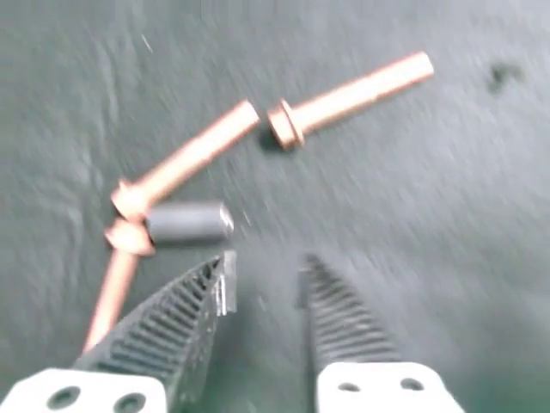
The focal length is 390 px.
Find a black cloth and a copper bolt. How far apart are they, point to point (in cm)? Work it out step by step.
Black cloth: pixel (418, 195), depth ≈ 16.0 cm
Copper bolt: pixel (290, 122), depth ≈ 15.7 cm
Gap in the image plane ≈ 6.0 cm
Depth gap = 16.0 - 15.7 = 0.3 cm
Total distance = √(gap in the image plane² + depth gap²) = √(6.0² + 0.3²) = 6.0 cm
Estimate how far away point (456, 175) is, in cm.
15.9
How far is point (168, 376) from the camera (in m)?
0.079
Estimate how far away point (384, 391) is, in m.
0.072
